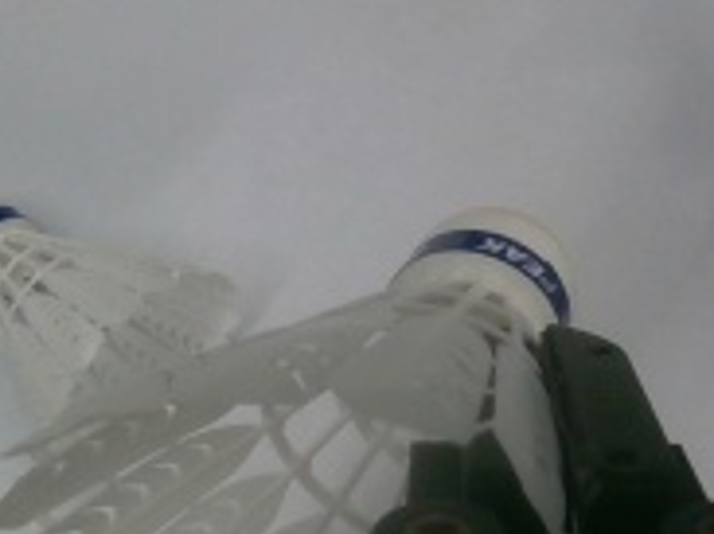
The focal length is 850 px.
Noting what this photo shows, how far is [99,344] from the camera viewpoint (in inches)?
7.71

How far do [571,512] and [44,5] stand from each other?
255mm

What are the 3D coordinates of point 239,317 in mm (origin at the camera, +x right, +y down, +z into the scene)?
(-35, 16, 262)

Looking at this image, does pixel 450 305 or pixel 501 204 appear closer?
pixel 450 305

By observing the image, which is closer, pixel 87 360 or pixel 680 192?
pixel 87 360

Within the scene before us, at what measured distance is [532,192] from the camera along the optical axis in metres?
0.298

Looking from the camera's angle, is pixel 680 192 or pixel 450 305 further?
pixel 680 192

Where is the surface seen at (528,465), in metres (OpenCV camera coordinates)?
(0.018, 0.021, 0.087)

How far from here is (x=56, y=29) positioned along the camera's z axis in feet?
0.917

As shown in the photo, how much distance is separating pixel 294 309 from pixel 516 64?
0.127m

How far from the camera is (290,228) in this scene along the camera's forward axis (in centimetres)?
27.5

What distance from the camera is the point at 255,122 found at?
284mm

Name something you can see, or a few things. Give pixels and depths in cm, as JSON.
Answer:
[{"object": "shuttlecock", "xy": [407, 364], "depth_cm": 11.6}]

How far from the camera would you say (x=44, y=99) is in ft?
0.890

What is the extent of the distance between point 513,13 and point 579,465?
269 millimetres

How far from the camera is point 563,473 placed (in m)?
0.085

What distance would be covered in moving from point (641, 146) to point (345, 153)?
115mm

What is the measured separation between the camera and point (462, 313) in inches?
5.10
